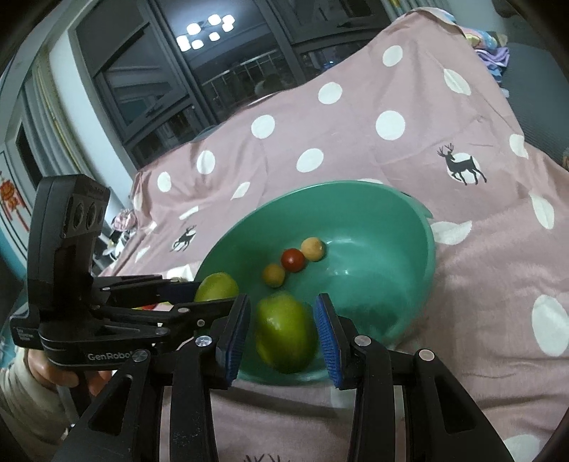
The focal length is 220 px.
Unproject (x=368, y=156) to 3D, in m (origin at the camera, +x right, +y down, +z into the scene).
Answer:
(0.177, -0.178, 0.401)

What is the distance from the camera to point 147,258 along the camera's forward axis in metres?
0.497

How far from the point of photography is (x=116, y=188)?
4.052 feet

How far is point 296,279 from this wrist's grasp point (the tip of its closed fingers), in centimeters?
12.4

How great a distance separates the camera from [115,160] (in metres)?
1.119

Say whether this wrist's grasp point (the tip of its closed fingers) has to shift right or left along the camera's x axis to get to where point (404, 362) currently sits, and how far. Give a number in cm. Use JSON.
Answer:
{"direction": "right", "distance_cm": 4.5}

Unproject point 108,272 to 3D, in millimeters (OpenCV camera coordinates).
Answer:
(-558, 96, 537)

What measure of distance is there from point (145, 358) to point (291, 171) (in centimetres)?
48.7

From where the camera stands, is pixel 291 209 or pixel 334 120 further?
pixel 334 120

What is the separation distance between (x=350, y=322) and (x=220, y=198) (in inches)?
22.98

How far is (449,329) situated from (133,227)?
102.3 centimetres

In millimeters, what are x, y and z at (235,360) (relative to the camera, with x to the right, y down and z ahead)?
(-19, 46, 77)

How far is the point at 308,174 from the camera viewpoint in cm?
45.6

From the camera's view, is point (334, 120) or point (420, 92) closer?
point (420, 92)

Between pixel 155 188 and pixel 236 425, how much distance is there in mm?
771

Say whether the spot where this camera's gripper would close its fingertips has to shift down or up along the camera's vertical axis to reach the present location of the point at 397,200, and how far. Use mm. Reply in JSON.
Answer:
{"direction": "up", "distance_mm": 73}

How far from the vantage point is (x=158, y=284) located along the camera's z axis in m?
0.160

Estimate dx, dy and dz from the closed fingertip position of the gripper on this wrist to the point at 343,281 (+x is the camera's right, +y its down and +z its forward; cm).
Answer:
(6.2, 0.4, 9.2)

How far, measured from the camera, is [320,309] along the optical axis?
10.7 centimetres

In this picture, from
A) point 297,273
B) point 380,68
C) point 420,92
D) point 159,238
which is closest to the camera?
point 297,273

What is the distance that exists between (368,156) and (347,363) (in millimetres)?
428

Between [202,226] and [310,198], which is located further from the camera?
[202,226]

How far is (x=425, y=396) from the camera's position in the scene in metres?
0.045

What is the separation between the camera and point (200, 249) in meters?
0.418

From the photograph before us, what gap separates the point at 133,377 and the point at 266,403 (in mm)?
130

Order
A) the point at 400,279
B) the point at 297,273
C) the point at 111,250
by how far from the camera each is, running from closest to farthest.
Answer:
the point at 400,279 < the point at 297,273 < the point at 111,250

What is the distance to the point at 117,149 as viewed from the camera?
1.097m
